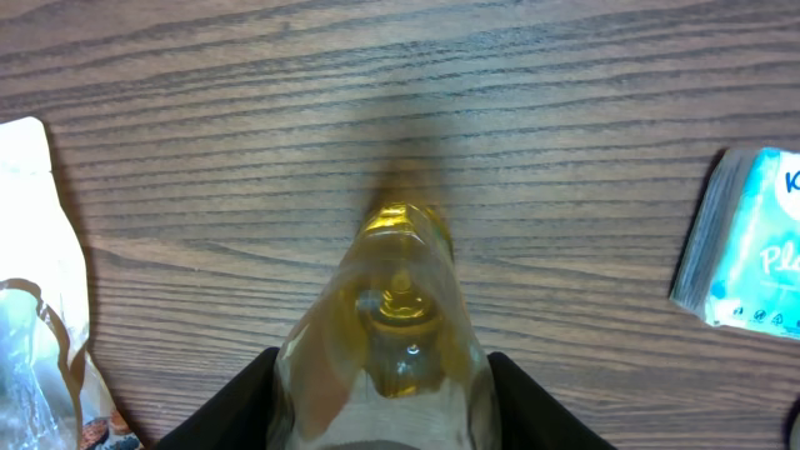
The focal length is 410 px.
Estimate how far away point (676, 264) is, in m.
0.190
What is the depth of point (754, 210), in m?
0.159
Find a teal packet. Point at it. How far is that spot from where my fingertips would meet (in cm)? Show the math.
Where the fingertips would meet: pixel (395, 371), depth ≈ 9.5 cm
Teal packet: pixel (738, 280), depth ≈ 16.3 cm
Forward = object depth − fingertip depth = 16.3 − 9.5 = 6.8 cm
Right of the fingertips ≈ 14.0 cm
Down from the fingertips ≈ -1.1 cm
Distance = √(forward² + right² + down²) = √(6.8² + 14.0² + (-1.1)²) = 15.6 cm
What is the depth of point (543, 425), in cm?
6.2
